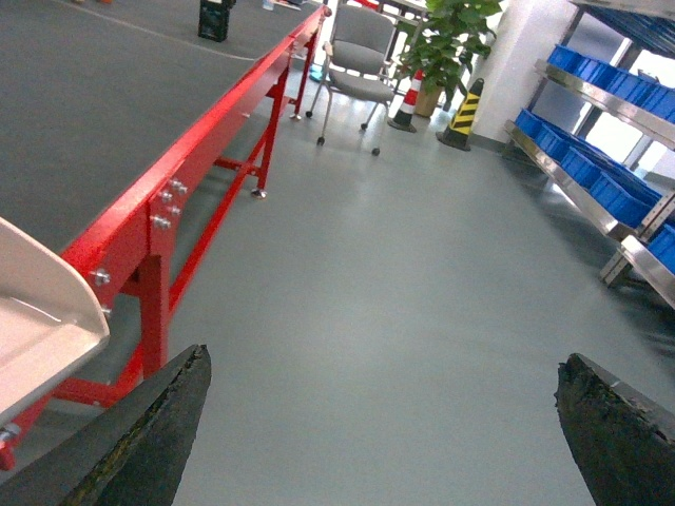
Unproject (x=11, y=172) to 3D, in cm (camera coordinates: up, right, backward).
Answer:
(11.7, -44.2, -55.3)

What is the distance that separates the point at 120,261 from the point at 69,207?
92mm

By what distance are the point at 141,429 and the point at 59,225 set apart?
0.529m

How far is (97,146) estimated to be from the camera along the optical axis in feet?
2.175

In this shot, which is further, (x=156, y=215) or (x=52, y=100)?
(x=52, y=100)

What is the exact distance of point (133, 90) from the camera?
880 millimetres

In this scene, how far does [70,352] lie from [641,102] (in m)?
3.166

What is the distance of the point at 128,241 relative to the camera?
21.84 inches

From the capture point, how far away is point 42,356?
0.720ft

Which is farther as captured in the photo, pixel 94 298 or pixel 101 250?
pixel 101 250

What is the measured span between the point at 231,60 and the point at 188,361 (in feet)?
4.435

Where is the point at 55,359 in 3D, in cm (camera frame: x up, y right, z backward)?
(-5.2, -15.2, -21.9)

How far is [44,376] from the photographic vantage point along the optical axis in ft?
0.688

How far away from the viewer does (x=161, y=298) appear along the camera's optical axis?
77.9 centimetres

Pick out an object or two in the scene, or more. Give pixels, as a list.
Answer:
- grey chair (353, 54)
- red-framed table (212, 158)
- yellow-black cone (464, 105)
- potted plant (443, 43)

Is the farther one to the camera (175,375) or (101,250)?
(101,250)

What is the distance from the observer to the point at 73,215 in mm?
519

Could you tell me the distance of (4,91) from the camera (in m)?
0.725
